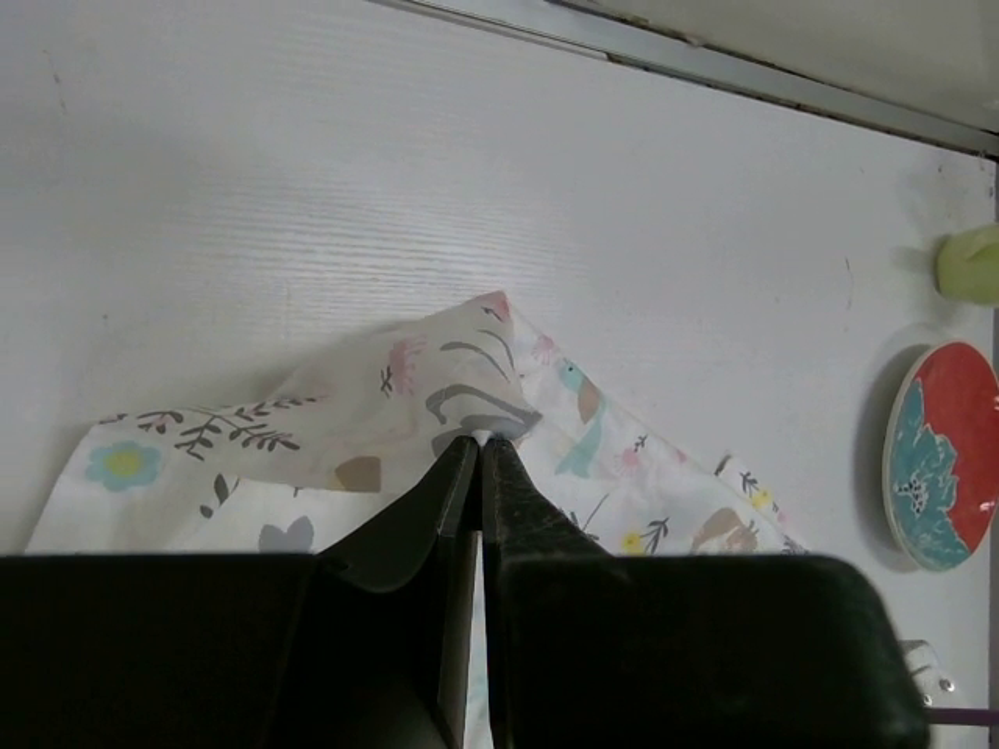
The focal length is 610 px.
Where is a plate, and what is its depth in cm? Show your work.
Location: (942, 456)
Edges: (940, 345), (940, 570)
Span in pixels = 570 - 345 = 225 px
Real span ≈ 21.0 cm
Distance from the camera = focal length · real span / span in pixels = 610 · 21.0 / 225 = 56.9 cm
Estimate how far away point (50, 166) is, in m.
0.243
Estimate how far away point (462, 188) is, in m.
0.333
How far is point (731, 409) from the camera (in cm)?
44.3
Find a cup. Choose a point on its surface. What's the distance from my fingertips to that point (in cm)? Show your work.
Where the fingertips would meet: at (479, 449), depth ≈ 14.9 cm
Cup: at (971, 262), depth ≈ 54.7 cm
Ahead = object depth - fingertip depth = 54.7 - 14.9 = 39.8 cm
Right of the fingertips ≈ 43.0 cm
Down from the fingertips ≈ -12.5 cm
Total distance = √(ahead² + right² + down²) = √(39.8² + 43.0² + (-12.5)²) = 59.9 cm
